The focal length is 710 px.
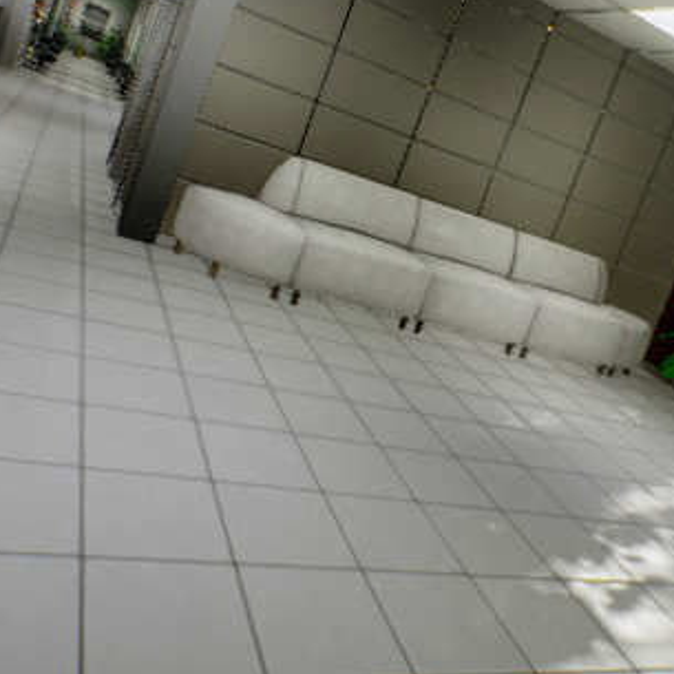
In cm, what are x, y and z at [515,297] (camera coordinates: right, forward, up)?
(169, 650, 40)

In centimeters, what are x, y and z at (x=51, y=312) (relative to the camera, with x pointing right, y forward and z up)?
(-155, 410, 17)

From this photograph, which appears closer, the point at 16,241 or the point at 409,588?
the point at 409,588

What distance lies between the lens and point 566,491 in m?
4.21

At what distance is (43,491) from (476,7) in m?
5.47

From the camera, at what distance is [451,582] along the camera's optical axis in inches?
117

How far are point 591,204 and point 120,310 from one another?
520 centimetres

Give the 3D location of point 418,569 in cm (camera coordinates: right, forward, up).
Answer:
(34, 299, -89)

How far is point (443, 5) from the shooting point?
6.02 metres

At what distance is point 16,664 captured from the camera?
203 centimetres

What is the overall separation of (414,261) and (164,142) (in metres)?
2.32

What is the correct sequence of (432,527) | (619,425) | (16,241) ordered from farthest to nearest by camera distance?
(619,425), (16,241), (432,527)

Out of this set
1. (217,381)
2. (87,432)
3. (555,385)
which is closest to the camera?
(87,432)

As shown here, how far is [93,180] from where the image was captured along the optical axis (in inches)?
303

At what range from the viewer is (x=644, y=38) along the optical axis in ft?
20.2

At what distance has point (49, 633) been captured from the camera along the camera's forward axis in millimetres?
2150

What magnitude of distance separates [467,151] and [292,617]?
5.19m

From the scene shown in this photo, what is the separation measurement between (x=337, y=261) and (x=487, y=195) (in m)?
2.10

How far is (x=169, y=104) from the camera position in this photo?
566cm

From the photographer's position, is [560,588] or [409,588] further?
[560,588]

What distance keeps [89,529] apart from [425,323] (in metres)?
4.62

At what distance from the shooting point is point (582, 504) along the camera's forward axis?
411 centimetres

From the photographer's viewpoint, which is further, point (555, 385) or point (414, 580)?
point (555, 385)
